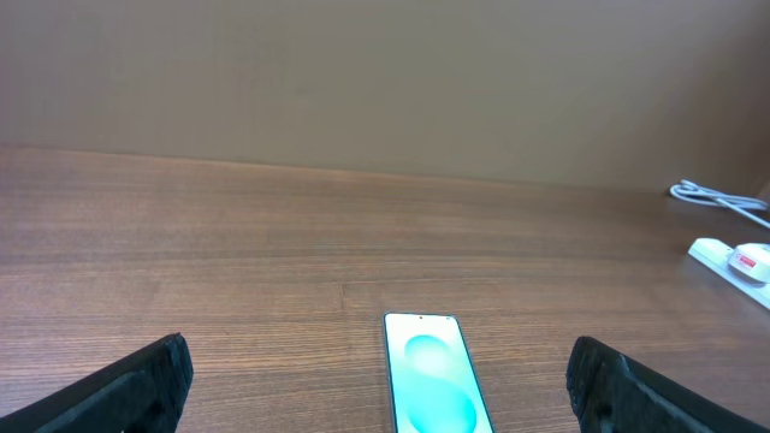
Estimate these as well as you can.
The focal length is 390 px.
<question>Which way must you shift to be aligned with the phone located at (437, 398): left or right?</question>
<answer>Right</answer>
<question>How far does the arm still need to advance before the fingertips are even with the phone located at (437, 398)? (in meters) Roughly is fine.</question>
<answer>0.13 m</answer>
